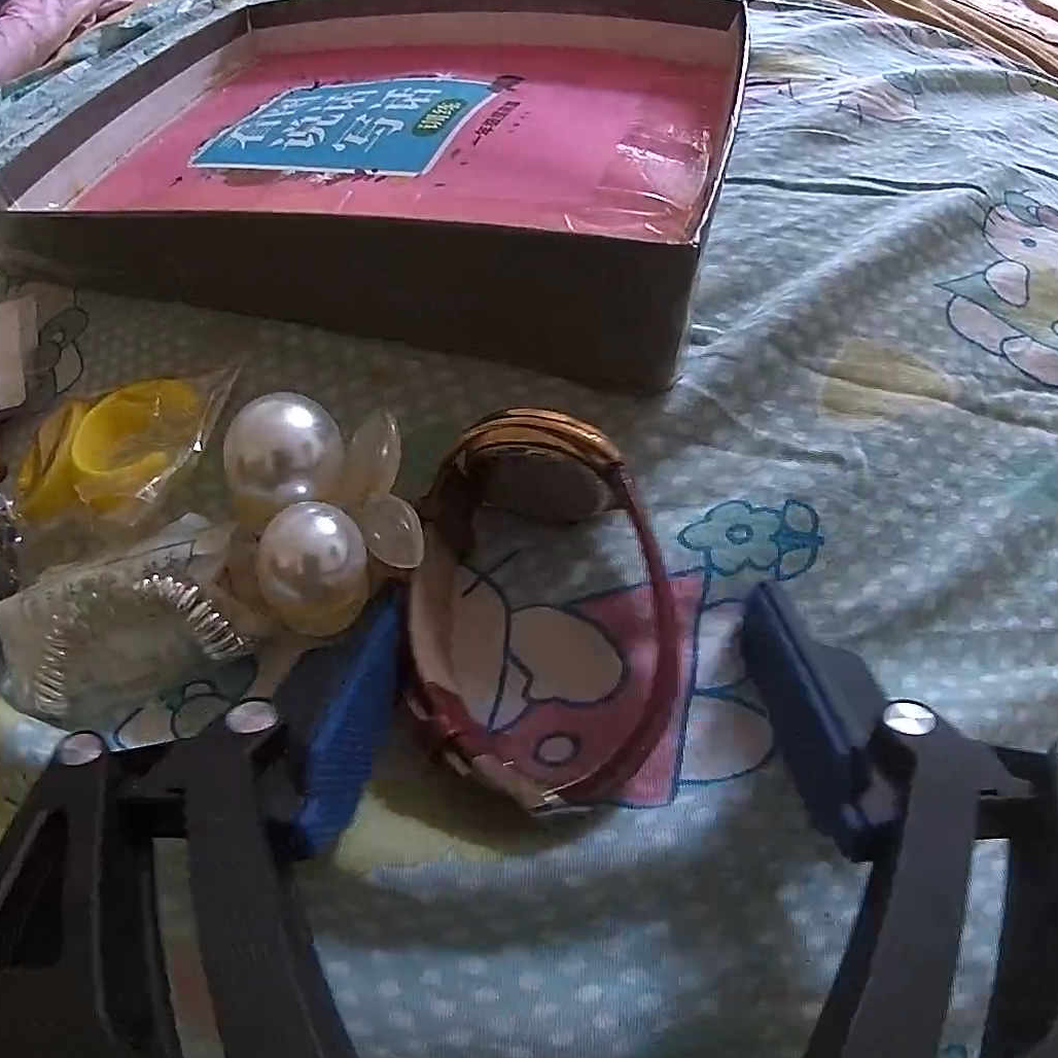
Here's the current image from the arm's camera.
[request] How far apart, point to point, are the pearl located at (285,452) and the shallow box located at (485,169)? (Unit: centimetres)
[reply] 13.6
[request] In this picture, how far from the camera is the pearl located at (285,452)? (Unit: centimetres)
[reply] 10.5
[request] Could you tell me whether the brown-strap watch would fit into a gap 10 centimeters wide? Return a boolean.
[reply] true
